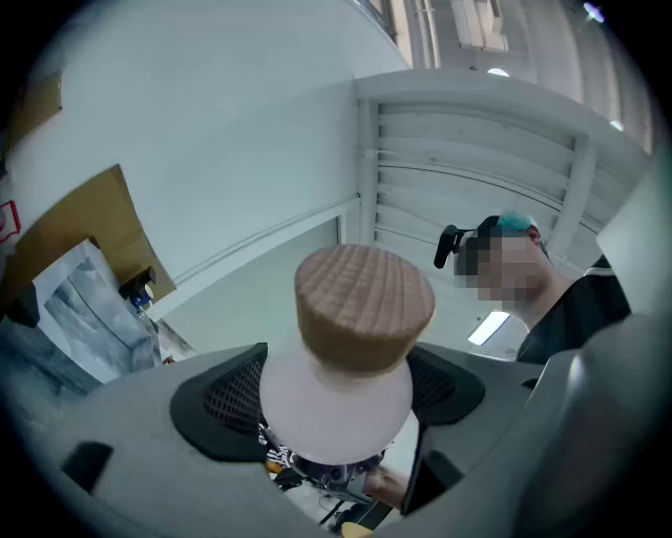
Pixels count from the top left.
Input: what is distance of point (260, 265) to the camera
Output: 1.24 metres.
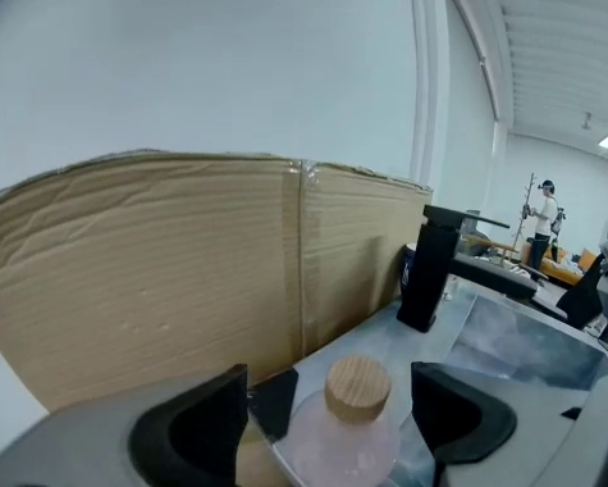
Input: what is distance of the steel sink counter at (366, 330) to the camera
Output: 0.24 metres.
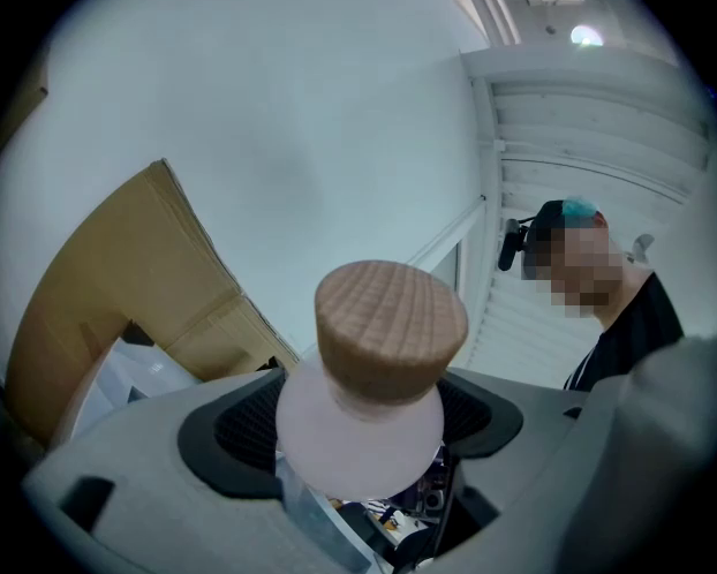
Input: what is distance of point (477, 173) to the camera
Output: 1.08 metres.
